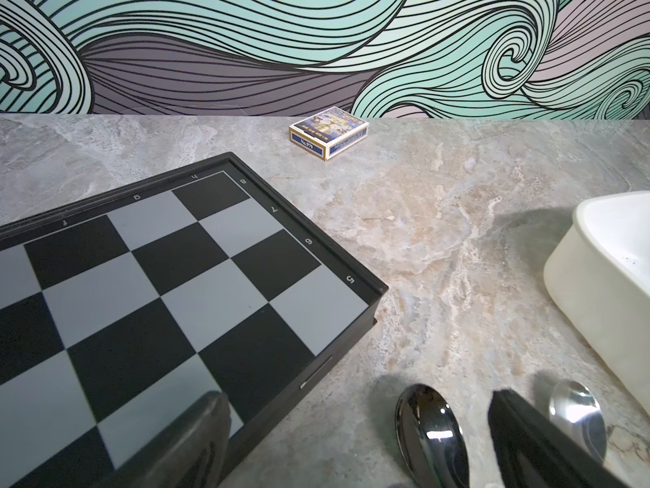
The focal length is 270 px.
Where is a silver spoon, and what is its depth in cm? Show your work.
Pixel: (430, 441)
Endpoints: (399, 447), (460, 430)
Size in pixels = sqrt((460 - 399)^2 + (447 - 430)^2) = 63 px
True size ≈ 3.2 cm
Depth = focal length * true size / size in pixels = 270 * 3.2 / 63 = 13.7 cm
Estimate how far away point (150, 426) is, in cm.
10.9
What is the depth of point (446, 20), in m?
0.393
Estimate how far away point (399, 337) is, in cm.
19.3
